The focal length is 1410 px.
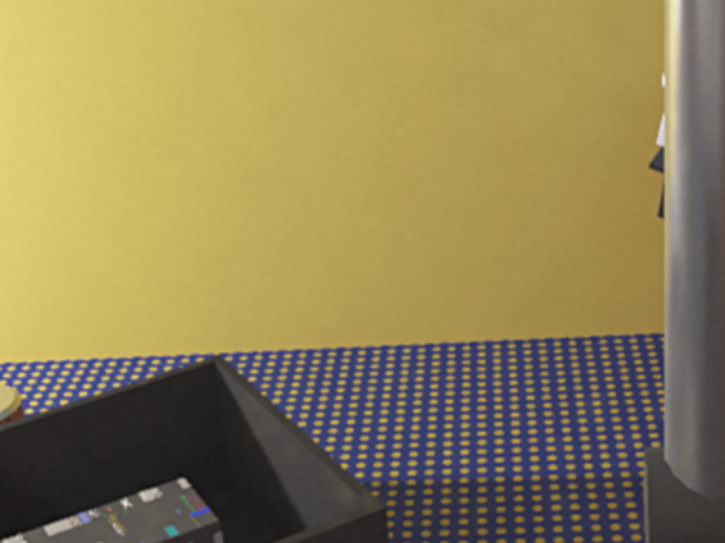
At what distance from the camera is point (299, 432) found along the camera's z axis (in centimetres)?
97.8

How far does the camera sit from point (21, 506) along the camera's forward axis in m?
1.05

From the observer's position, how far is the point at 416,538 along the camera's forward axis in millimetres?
1057

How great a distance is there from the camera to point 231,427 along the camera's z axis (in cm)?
109.7

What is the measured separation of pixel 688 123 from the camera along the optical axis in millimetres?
694

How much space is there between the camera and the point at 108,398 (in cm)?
105.4

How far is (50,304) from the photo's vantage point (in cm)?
135.7

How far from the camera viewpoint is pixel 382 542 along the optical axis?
894mm
